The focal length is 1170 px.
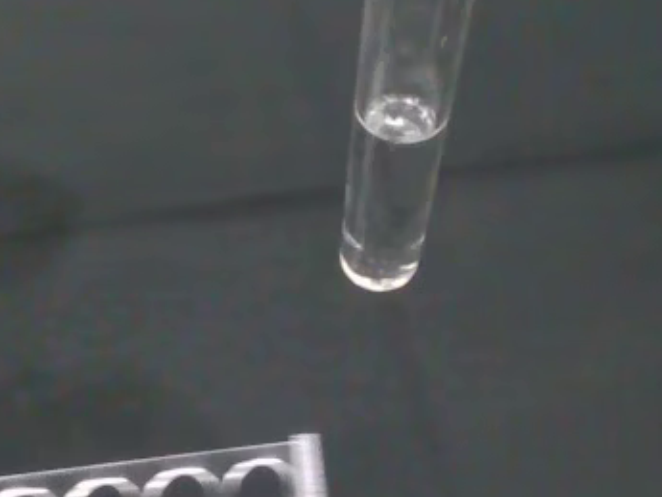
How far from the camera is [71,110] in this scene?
1.912ft

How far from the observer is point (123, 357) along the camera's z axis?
47.7cm

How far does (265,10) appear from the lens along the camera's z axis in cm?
64.5

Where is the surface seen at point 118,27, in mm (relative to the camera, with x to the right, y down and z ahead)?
(-114, -118, 631)

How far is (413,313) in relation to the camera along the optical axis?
19.56 inches

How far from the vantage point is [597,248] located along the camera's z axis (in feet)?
1.725

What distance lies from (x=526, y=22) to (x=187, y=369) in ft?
0.962

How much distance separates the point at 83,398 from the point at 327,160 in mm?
172

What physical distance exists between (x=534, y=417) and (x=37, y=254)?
0.225 metres

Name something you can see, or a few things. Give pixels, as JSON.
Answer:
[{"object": "clear test tube", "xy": [401, 91]}]

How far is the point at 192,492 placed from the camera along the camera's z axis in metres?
0.389

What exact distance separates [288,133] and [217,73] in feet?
0.193

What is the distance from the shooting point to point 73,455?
445 millimetres

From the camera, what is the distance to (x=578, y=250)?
52.5 centimetres

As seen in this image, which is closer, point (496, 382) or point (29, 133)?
point (496, 382)

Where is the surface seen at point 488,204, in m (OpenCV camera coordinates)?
(0.073, -0.021, 0.544)

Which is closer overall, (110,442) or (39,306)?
(110,442)
